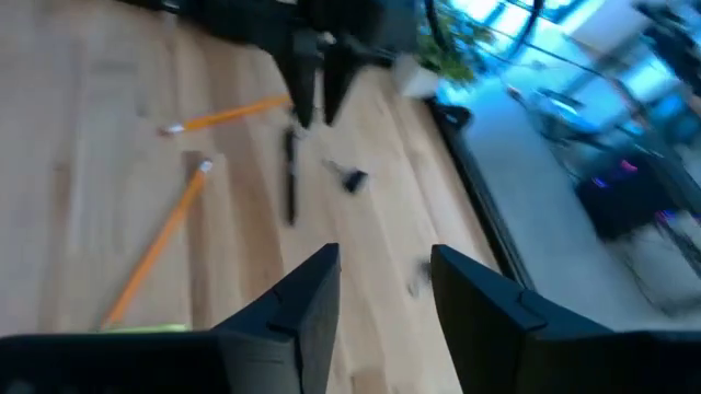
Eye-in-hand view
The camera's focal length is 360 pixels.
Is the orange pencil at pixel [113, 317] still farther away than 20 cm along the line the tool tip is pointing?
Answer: nope
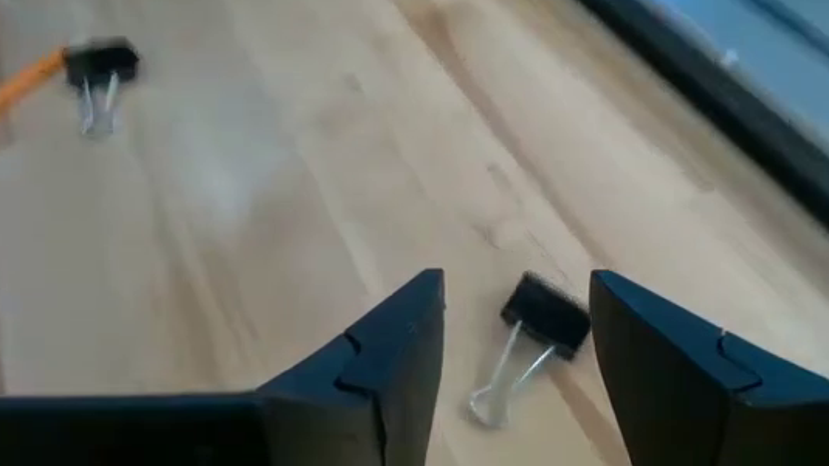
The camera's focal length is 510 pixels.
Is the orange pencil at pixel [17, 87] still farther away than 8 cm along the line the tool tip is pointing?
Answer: yep
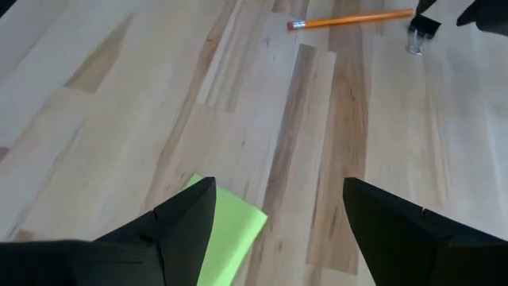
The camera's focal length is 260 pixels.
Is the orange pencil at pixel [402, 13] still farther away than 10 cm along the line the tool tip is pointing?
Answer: yep
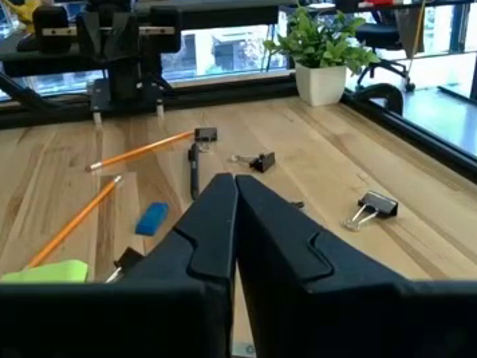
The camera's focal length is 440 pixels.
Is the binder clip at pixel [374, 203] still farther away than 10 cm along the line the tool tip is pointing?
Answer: yep
